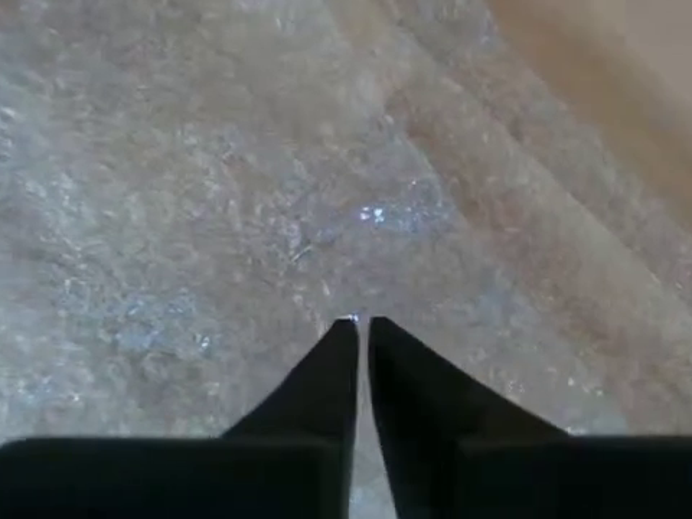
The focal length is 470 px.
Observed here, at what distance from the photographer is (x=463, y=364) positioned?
113mm

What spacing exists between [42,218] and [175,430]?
58 mm

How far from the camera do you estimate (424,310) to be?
11.2 centimetres

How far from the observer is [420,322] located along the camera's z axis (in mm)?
112

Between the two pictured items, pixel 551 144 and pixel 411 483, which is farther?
pixel 551 144

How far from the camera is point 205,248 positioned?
0.105 m

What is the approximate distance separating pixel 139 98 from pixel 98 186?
0.073 feet

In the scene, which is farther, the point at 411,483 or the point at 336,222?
the point at 336,222

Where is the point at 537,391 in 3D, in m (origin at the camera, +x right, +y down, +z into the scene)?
(0.046, 0.032, 0.115)

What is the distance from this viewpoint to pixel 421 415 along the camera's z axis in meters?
0.070

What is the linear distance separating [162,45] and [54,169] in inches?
1.49

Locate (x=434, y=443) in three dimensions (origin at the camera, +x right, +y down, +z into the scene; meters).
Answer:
(0.012, 0.025, 0.065)

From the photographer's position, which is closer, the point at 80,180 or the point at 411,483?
the point at 411,483

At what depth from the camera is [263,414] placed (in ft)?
0.204

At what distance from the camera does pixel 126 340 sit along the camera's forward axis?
105 mm

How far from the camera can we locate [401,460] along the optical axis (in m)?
0.080

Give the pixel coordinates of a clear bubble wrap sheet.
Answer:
(154,216)

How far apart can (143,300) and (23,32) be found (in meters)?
0.068
